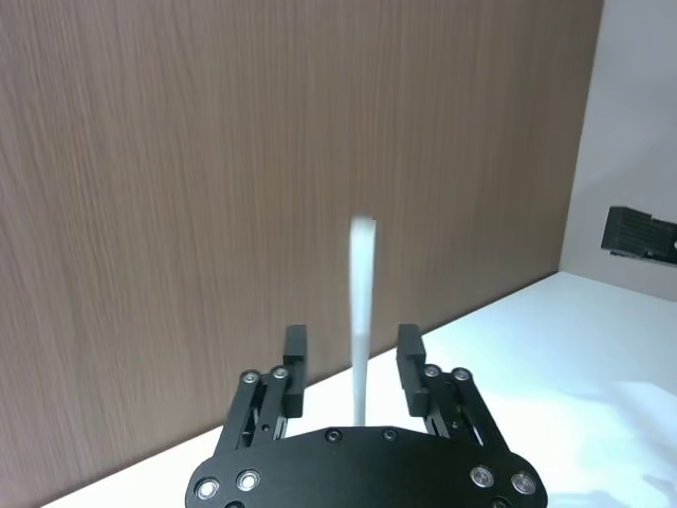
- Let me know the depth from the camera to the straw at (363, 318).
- About 16.5 cm
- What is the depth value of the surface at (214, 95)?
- About 31.5 cm
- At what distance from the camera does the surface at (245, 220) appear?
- About 36.1 cm
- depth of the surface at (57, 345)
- About 29.5 cm
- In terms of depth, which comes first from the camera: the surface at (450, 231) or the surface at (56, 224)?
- The surface at (56, 224)
